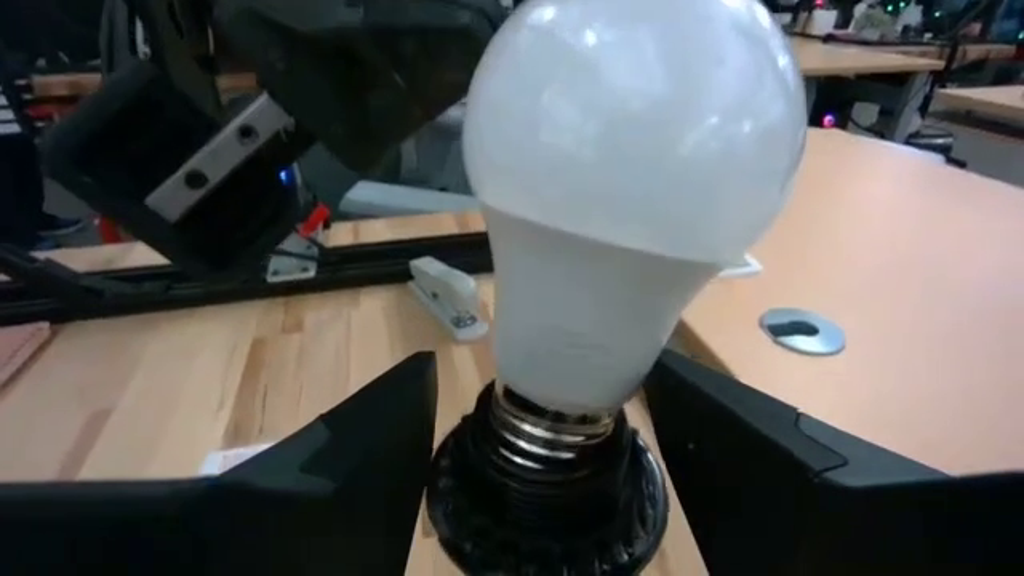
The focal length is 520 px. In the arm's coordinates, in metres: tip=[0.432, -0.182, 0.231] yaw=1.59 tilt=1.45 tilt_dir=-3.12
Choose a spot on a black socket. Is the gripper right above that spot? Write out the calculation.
Black socket: pixel (543, 490)
Going straight down, the gripper lands: below the image
Offset right in the image ≈ -0.004 m
Offset up in the image ≈ -0.022 m, after correcting for the viewing angle (in raw pixels, the point is above the landing spot)
Image right, in the arm's axes = (cos(yaw), sin(yaw)) = (cos(1.59), sin(1.59)) = (-0.019, 1.000)
Image up, in the arm's axes = (-sin(yaw), cos(yaw)) = (-1.000, -0.019)
Move = offset right · image right + offset up · image up = -0.004 · (-0.019, 1.000) + (-0.022) · (-1.000, -0.019) = (0.022, -0.004) m
Target = tip + move = (0.432, -0.182) + (0.022, -0.004) = (0.454, -0.186) m
Length of the move = √(0.022² + (-0.004)²) = 0.022 m
Lined up (within 0.02 m)? 0.022 ≥ 0.02, so no
